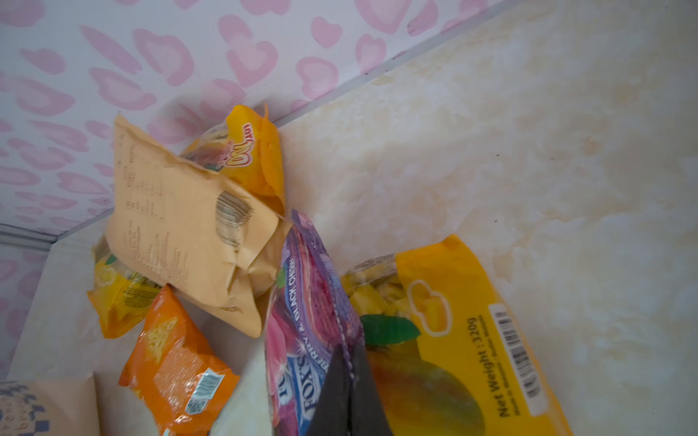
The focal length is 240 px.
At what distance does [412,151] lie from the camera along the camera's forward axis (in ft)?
0.84

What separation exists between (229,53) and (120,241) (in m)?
0.25

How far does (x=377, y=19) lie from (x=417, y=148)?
15.9 cm

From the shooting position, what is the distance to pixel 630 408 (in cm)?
14.5

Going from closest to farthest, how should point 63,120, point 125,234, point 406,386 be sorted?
point 406,386, point 125,234, point 63,120

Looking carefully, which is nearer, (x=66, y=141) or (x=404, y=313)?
(x=404, y=313)

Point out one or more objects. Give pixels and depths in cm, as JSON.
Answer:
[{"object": "yellow packet", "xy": [464, 294], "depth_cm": 13.9}]

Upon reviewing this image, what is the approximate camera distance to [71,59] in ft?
0.94

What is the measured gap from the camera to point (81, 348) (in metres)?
0.40

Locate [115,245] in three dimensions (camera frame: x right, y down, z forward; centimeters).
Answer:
(-28.8, 3.0, 30.2)

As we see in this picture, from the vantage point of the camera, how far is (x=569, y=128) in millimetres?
204

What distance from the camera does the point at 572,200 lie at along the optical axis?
0.19m

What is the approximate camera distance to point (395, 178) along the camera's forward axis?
0.26m

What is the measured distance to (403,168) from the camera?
0.26 metres

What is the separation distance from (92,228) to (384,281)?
0.65 meters

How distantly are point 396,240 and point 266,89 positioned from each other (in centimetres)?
27.6

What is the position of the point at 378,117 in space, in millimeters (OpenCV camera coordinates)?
(38, -113, 289)

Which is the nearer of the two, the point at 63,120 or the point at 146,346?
the point at 146,346
